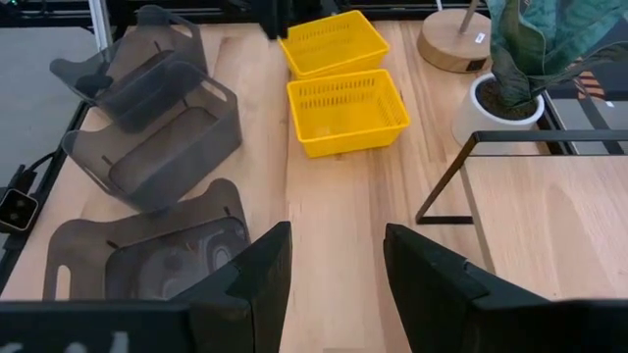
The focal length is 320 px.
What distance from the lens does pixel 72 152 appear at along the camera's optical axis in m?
0.397

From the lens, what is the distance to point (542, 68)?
33.7cm

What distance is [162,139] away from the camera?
1.590 feet

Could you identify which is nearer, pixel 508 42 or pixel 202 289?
pixel 202 289

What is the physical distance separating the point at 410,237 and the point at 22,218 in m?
0.501

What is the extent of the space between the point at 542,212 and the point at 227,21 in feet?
2.045

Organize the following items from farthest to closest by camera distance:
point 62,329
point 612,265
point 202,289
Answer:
point 612,265 > point 202,289 > point 62,329

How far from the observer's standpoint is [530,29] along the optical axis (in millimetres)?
297

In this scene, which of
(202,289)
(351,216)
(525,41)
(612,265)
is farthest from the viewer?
(351,216)

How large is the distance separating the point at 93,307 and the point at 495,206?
0.287 meters

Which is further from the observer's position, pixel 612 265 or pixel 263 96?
pixel 263 96

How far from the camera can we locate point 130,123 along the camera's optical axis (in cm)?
46.1

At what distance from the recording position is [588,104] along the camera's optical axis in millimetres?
1594

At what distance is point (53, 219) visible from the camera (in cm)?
41.9

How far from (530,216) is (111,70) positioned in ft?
2.070

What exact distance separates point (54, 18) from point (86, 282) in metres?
0.577

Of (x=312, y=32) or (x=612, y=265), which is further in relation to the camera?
(x=312, y=32)

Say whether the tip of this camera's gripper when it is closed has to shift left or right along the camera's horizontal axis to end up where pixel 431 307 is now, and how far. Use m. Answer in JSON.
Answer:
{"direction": "right", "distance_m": 0.018}

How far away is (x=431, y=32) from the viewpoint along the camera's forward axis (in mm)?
564

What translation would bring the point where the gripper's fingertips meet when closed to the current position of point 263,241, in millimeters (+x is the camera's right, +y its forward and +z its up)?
(-24, -20, 1)

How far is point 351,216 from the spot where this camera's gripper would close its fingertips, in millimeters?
315

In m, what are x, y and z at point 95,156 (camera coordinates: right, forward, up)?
(-0.296, 0.435, 0.032)

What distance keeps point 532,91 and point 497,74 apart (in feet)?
0.150

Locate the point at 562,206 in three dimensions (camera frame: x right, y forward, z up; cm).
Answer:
(20.7, 26.0, -2.2)

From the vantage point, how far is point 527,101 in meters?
0.403

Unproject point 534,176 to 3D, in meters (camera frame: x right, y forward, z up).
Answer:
(0.194, 0.275, 0.003)

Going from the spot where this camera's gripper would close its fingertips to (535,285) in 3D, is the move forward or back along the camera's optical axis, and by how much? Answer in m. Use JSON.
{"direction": "forward", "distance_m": 0.120}
